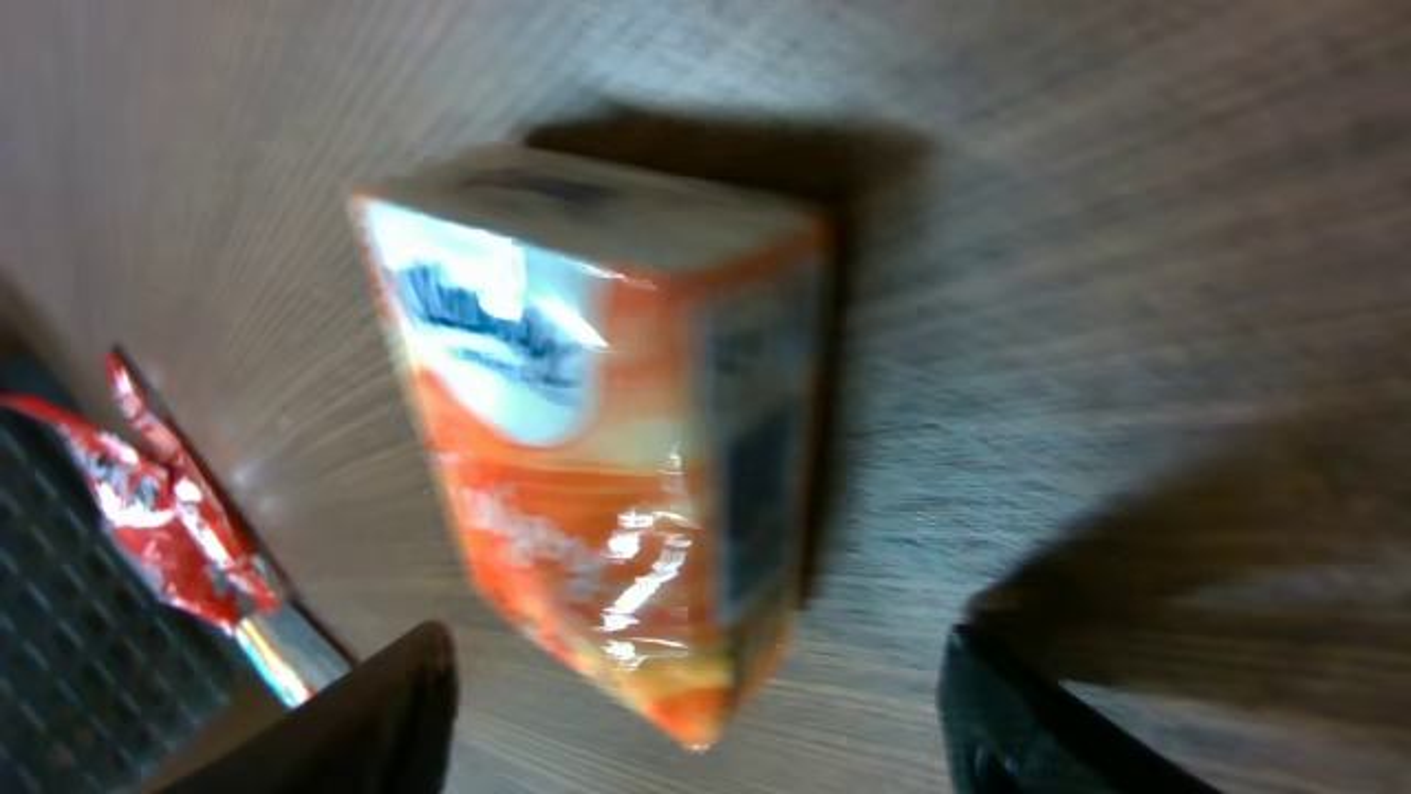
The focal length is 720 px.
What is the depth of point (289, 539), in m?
0.324
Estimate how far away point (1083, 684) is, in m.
0.089
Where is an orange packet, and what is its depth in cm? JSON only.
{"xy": [600, 290], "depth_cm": 6.4}
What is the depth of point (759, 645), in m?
0.097
